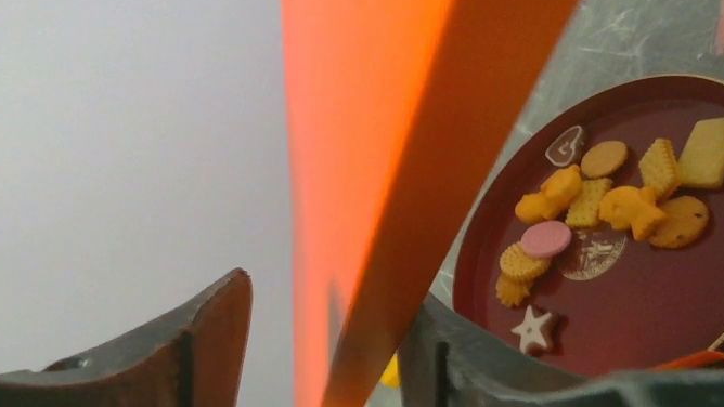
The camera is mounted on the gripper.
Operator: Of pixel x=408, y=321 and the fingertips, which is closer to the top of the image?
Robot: The fingertips
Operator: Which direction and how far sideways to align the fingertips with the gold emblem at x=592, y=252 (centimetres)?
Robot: right: 21.9
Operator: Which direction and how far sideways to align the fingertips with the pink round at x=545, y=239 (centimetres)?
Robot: right: 19.3
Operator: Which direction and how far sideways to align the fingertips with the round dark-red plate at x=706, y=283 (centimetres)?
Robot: right: 24.7
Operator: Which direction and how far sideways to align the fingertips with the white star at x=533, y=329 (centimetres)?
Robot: right: 17.2
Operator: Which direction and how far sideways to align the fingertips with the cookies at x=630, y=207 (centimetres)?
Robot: right: 23.0
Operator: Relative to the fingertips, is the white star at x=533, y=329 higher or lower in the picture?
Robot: Lower
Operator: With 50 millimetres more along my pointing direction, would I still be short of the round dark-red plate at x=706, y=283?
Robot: Yes
